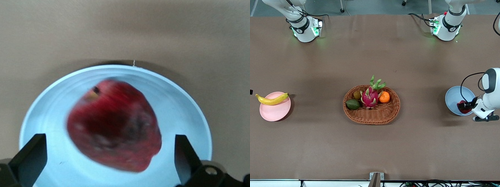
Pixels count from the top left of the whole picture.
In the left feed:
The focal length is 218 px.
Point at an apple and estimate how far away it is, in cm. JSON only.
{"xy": [114, 124], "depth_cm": 19.9}
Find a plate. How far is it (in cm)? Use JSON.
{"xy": [50, 114], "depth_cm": 23.0}
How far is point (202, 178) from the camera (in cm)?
9.9
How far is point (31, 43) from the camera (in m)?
0.220
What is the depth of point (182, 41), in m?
0.218
